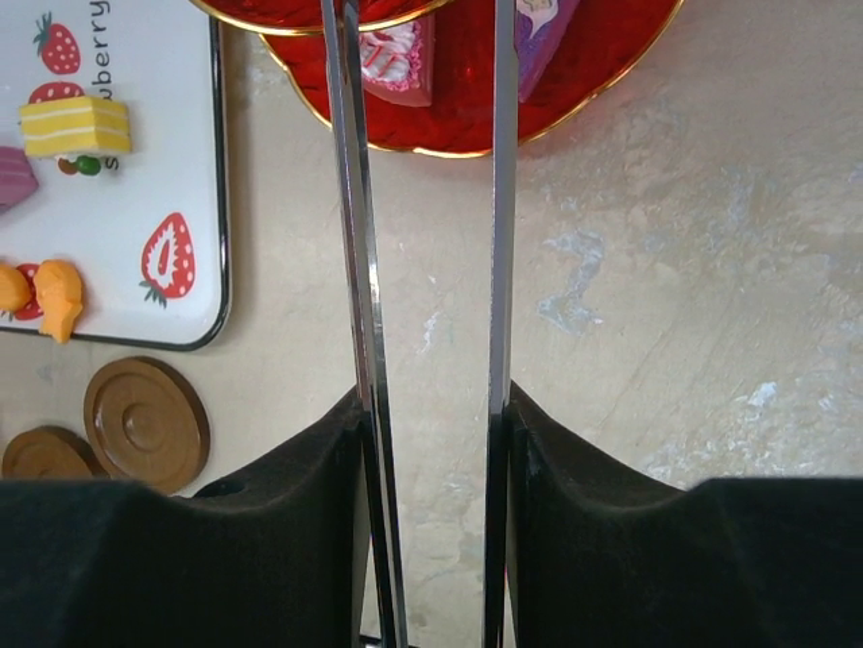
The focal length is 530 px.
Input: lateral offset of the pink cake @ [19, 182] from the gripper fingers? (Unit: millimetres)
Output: left 303 mm
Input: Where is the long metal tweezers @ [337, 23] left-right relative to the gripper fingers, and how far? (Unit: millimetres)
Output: left 18 mm
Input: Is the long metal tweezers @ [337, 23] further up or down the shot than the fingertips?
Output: up
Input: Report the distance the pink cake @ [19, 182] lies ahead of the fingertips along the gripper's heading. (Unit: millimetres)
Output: 239 mm
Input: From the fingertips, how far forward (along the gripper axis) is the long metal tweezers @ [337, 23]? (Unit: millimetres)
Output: 22 mm
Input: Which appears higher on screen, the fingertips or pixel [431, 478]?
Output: the fingertips
